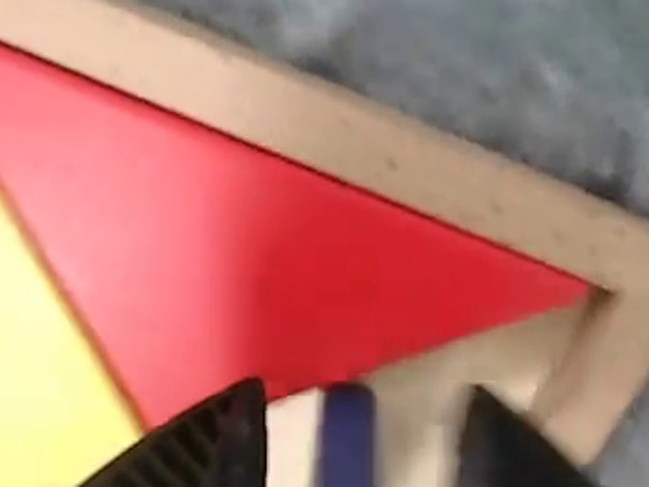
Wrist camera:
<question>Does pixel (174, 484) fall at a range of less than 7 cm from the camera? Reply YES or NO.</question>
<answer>NO</answer>
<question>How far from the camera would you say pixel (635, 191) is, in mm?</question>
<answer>The camera is 120 mm from pixel (635, 191).</answer>
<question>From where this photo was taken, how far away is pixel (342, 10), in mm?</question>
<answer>It's roughly 113 mm from the lens.</answer>
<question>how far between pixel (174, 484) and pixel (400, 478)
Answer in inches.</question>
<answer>About 2.0 in, straight-line.</answer>
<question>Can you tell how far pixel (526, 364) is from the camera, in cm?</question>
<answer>13.0 cm, roughly.</answer>
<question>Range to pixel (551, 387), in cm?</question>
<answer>Estimated at 12.9 cm.</answer>
